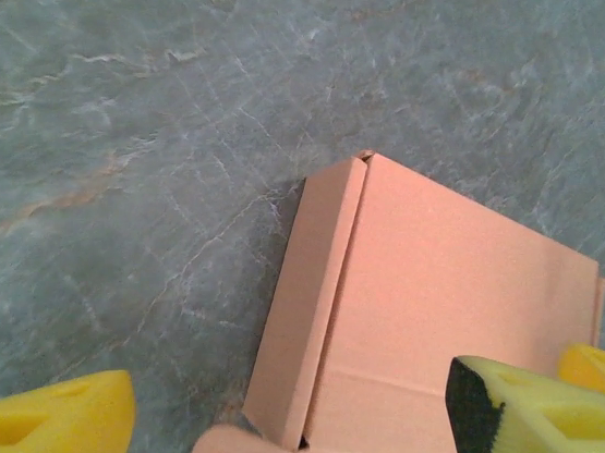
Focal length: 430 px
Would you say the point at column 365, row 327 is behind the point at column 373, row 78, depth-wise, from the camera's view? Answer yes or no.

No

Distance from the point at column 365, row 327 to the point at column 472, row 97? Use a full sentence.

distance from the point at column 472, row 97 to the point at column 365, row 327 is roughly 15.9 cm

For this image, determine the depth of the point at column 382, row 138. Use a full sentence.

The depth at the point at column 382, row 138 is 20.9 cm.

